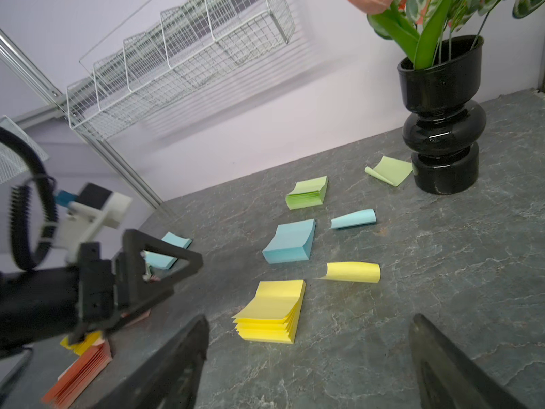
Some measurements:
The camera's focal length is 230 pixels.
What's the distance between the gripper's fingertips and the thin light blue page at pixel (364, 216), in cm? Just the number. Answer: 29.9
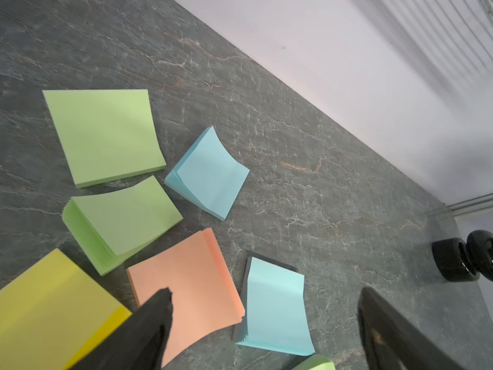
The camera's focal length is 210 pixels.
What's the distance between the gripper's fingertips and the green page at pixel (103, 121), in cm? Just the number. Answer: 20.3
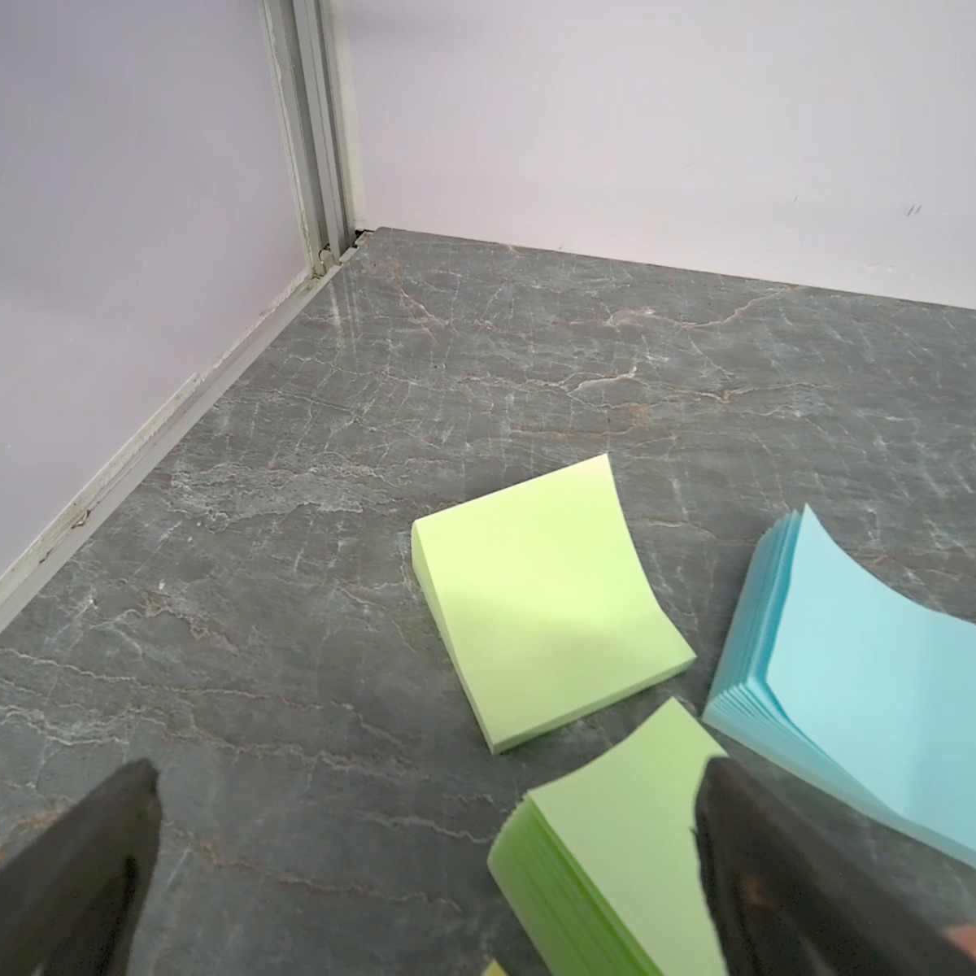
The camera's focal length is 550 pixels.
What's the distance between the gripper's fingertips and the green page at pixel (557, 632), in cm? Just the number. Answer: 10.9
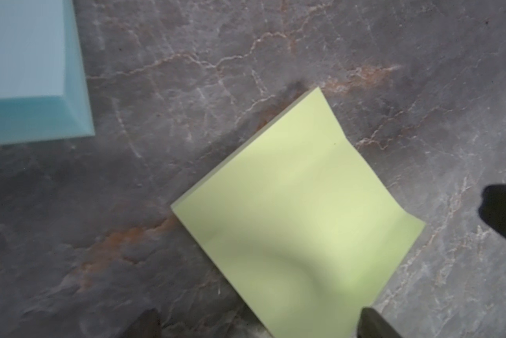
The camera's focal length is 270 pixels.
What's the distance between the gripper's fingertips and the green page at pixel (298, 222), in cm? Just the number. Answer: 4.0
